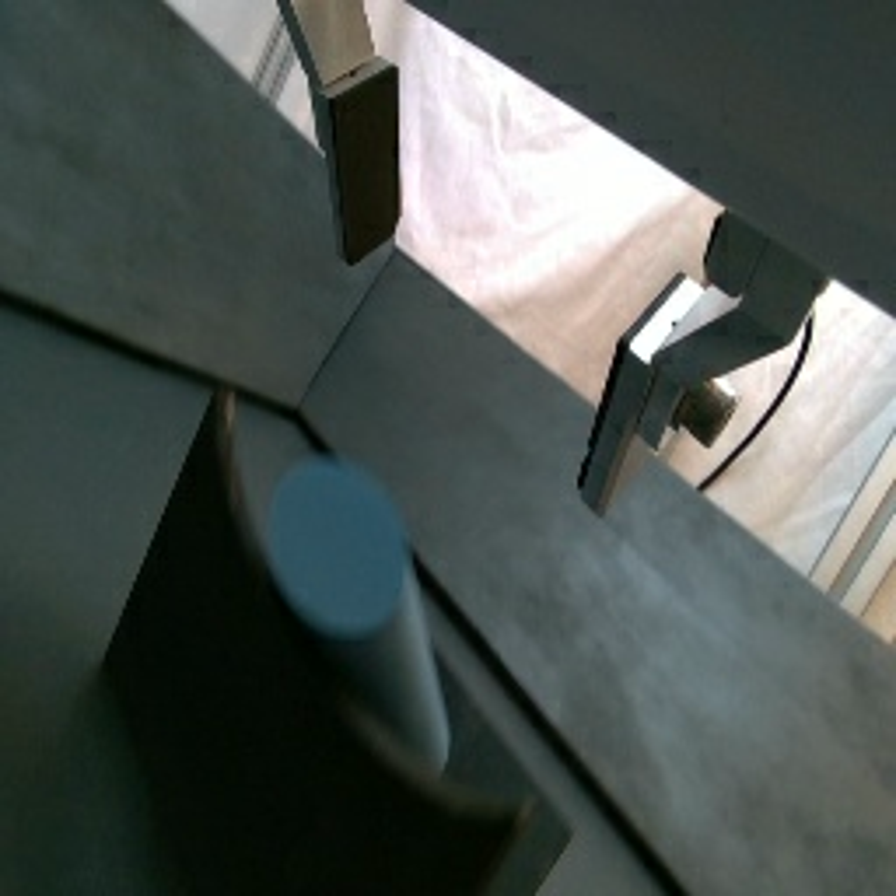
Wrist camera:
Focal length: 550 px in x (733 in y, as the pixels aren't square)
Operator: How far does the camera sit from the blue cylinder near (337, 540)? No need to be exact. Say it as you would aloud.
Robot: thirteen centimetres
